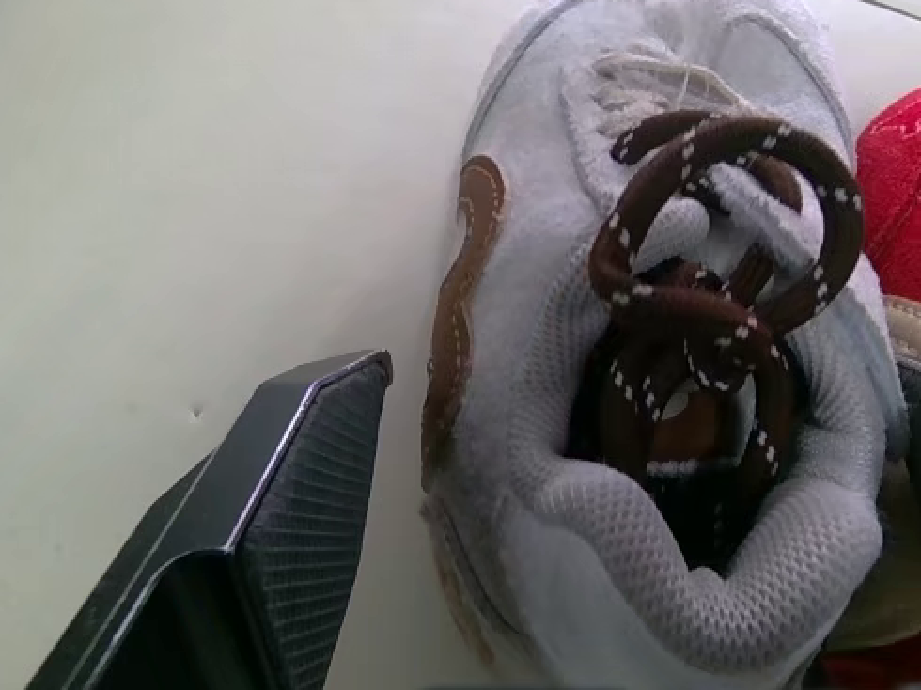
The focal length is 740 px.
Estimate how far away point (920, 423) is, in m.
0.088
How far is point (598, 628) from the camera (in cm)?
6.9
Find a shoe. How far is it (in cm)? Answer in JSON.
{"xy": [662, 418], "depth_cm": 8.0}
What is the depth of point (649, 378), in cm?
7.8
